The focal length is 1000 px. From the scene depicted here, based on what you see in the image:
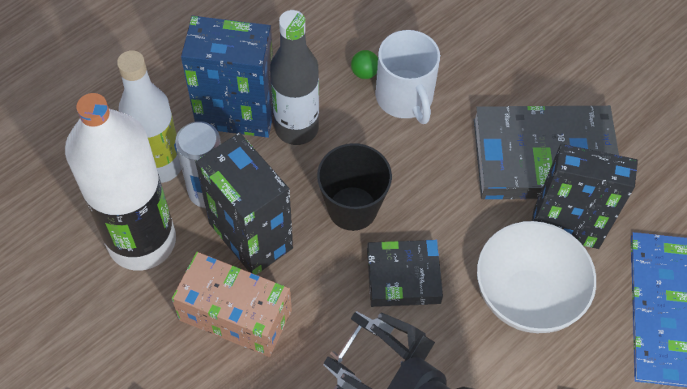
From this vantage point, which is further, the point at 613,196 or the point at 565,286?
the point at 565,286

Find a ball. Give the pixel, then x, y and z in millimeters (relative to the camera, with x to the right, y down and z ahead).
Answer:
(364, 64), at (29, -177, 1368)

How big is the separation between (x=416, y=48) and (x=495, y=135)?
0.525 feet

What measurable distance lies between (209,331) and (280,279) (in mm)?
110

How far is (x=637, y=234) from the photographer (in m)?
1.284

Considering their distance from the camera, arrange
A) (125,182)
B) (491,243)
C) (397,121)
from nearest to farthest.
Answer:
1. (125,182)
2. (491,243)
3. (397,121)

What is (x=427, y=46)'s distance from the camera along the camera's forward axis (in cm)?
133.7

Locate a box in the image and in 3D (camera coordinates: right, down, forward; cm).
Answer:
[586,193], at (28.3, -0.1, 117.1)

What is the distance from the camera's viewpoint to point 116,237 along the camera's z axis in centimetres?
117.5

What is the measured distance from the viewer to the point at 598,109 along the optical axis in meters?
1.346

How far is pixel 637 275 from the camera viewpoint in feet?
4.123

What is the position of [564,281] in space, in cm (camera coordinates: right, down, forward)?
(27.5, 10.9, 125.1)

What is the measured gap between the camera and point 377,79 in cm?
135.1

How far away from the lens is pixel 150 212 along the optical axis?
45.35 inches

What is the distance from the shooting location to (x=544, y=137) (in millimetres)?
1324

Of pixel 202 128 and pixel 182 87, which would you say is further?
pixel 182 87

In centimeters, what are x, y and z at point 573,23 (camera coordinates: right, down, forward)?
(33.4, -24.7, 145.2)

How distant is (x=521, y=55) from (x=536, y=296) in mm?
369

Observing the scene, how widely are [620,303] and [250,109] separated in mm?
528
